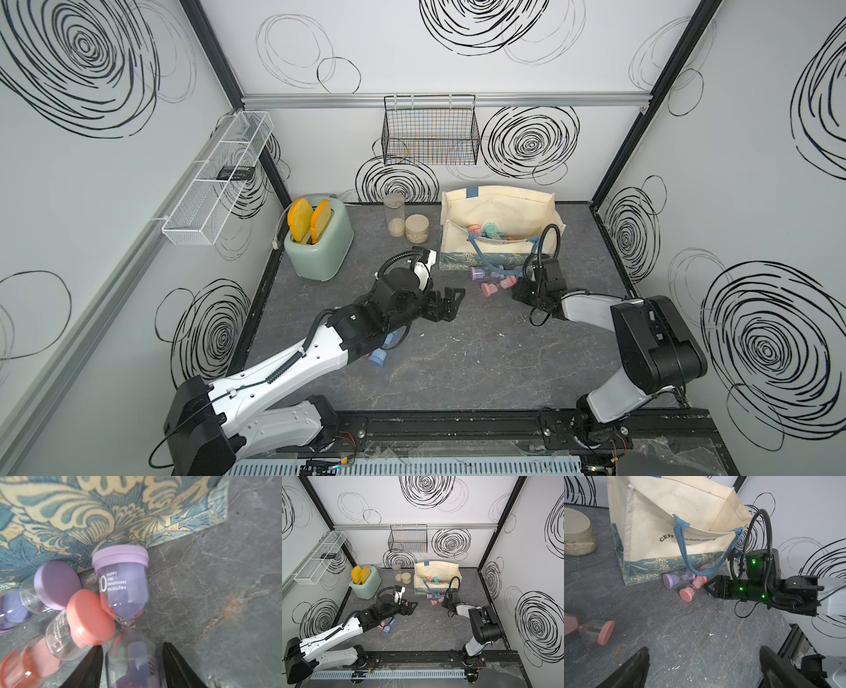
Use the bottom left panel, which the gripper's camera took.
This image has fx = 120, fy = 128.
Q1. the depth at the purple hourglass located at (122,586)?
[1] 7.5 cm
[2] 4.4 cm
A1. 1

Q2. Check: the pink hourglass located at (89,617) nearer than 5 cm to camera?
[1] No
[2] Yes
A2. 1

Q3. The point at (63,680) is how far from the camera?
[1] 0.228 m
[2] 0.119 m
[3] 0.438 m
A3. 2

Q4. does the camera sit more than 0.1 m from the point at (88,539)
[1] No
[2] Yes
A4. 1

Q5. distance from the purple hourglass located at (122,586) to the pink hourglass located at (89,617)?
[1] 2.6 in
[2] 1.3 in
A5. 2

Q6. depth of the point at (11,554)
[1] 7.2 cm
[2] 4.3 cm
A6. 1

